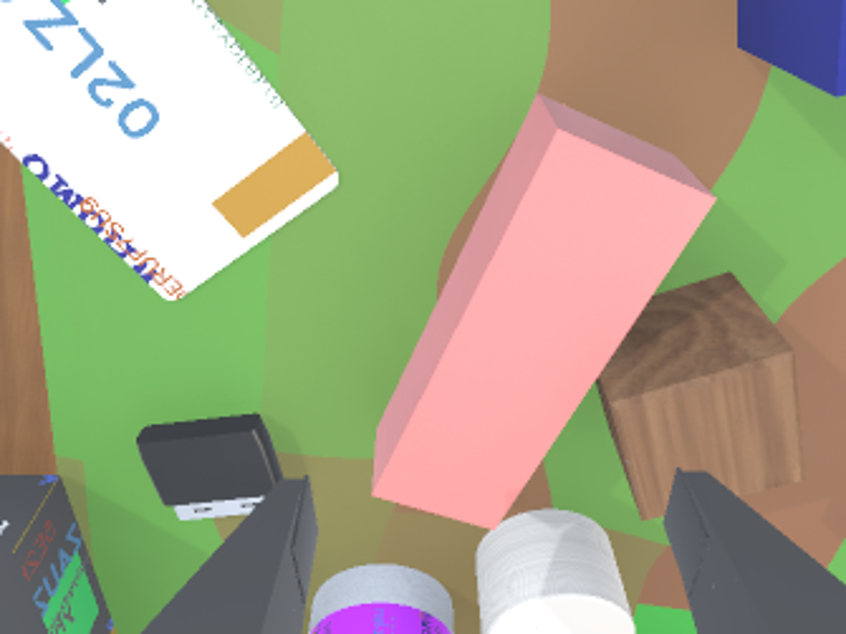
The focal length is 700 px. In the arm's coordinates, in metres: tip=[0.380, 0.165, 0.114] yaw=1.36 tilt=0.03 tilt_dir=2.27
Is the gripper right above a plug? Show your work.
Plug: at (210, 466)
Going straight down, the gripper lands at: (476, 380)
Gap right in the image ≈ -0.070 m
Gap up in the image ≈ -0.039 m
Image right, in the arm's axes = (cos(yaw), sin(yaw)) = (cos(1.36), sin(1.36)) = (0.209, 0.978)
Image up, in the arm's axes = (-sin(yaw), cos(yaw)) = (-0.978, 0.209)
Move = gap right × image right + gap up × image up = -0.070 × (0.209, 0.978) + (-0.039) × (-0.978, 0.209) = (0.024, -0.077) m
New position = tip + move = (0.380, 0.165) + (0.024, -0.077) = (0.404, 0.088) m
Distance to move = √(0.024² + (-0.077)²) = 0.081 m
Lined up (within 0.02 m)? 0.081 ≥ 0.02, so no
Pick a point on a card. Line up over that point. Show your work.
Card: at (82, 41)
Going straight down, the gripper lands at: (476, 380)
Gap right in the image ≈ -0.076 m
Gap up in the image ≈ 0.067 m
Image right, in the arm's axes = (cos(yaw), sin(yaw)) = (cos(1.36), sin(1.36)) = (0.209, 0.978)
Image up, in the arm's axes = (-sin(yaw), cos(yaw)) = (-0.978, 0.209)
Move = gap right × image right + gap up × image up = -0.076 × (0.209, 0.978) + 0.067 × (-0.978, 0.209) = (-0.081, -0.060) m
New position = tip + move = (0.380, 0.165) + (-0.081, -0.060) = (0.299, 0.105) m
Distance to move = √((-0.081)² + (-0.060)²) = 0.101 m
Already lined up (within 0.02 m)? 0.101 ≥ 0.02, so no
